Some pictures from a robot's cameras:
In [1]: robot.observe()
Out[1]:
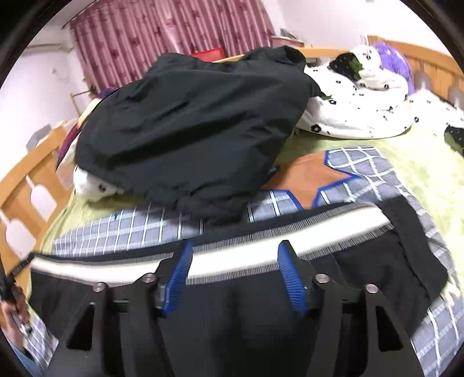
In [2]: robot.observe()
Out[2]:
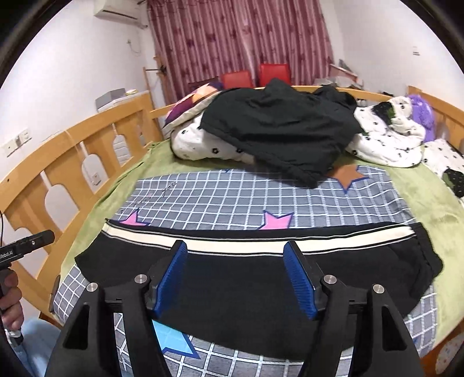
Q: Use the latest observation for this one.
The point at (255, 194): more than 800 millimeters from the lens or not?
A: no
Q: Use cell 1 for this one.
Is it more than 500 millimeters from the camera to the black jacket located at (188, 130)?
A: no
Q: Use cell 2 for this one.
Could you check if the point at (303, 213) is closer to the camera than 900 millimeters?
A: yes
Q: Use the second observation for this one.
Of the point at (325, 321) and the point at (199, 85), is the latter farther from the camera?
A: yes
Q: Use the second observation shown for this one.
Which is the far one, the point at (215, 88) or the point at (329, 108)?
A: point at (215, 88)
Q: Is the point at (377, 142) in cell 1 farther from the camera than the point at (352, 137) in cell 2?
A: no
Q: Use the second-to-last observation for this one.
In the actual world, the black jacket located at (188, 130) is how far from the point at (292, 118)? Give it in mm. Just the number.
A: 167
